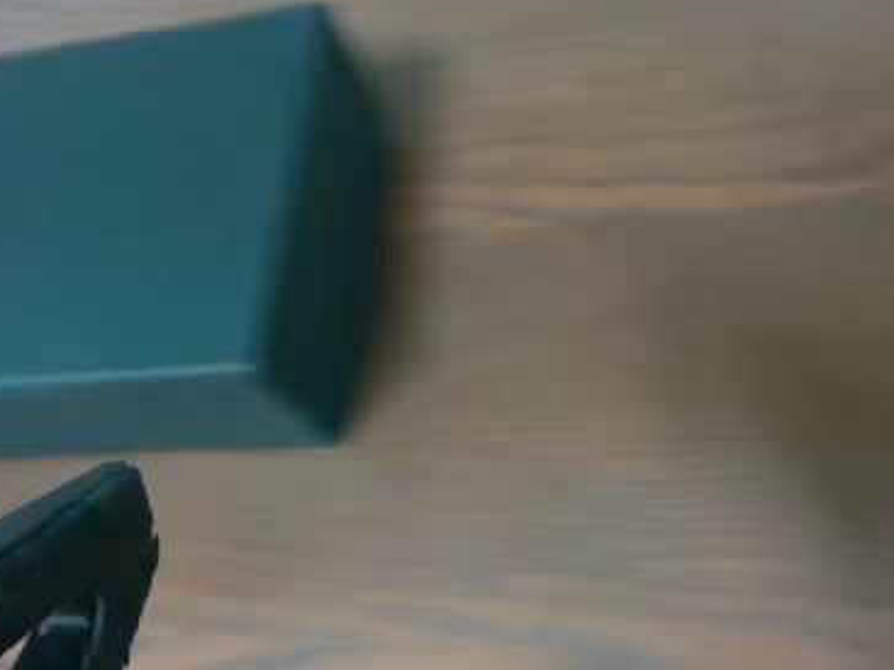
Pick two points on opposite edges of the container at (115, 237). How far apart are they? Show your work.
Real size: about 19.1 cm
Edges: (81, 45), (94, 451)
Apparent size = sqrt((94 - 81)^2 + (451 - 45)^2) = 406 px
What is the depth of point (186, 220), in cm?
30.6
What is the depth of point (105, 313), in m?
0.290
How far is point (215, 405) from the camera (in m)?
0.292
